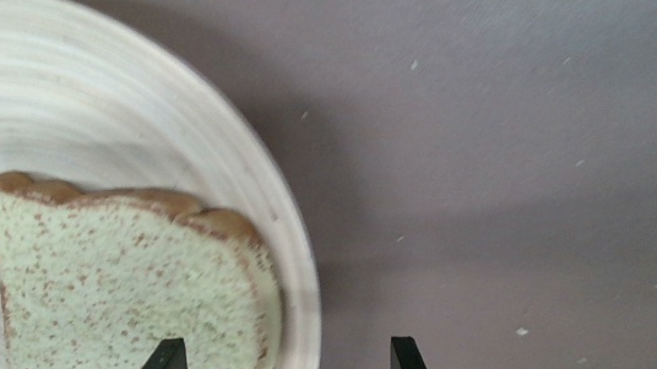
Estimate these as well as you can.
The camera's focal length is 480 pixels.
[request] If the goal is to get the plate @ <42, 86> farther from the photo's vertical midline, should I tap its right or left side?
[reply] right
[request] Moving sideways, through which edge could the plate @ <42, 86> leave the frame only after the longer trip: right or left?
[reply] right
